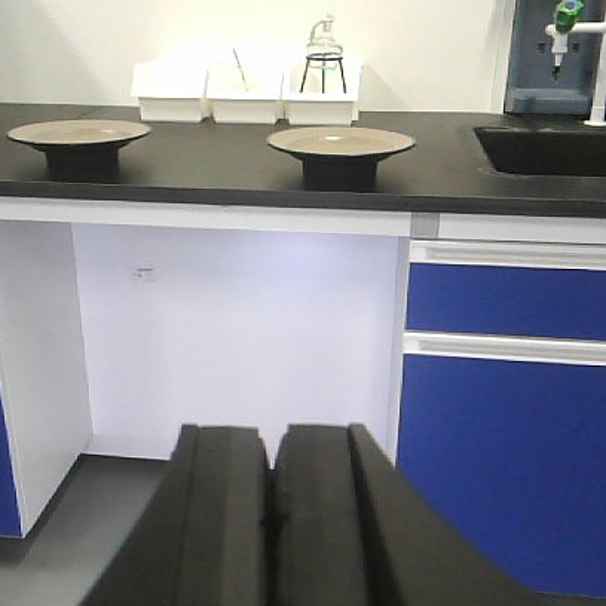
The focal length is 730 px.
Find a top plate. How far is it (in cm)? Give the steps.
Location: (77, 129)
Edges: (8, 135), (149, 131)
Apparent span = √((149 − 8)² + (135 − 131)²) = 141 px
Actual span ≈ 22.0 cm
Distance = focal length × actual span / apparent span = 730 × 22.0 / 141 = 113.9 cm
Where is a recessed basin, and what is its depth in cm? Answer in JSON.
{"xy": [536, 152], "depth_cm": 147.5}
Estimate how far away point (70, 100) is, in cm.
181.1
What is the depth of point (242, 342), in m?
1.556
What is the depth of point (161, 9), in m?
1.699
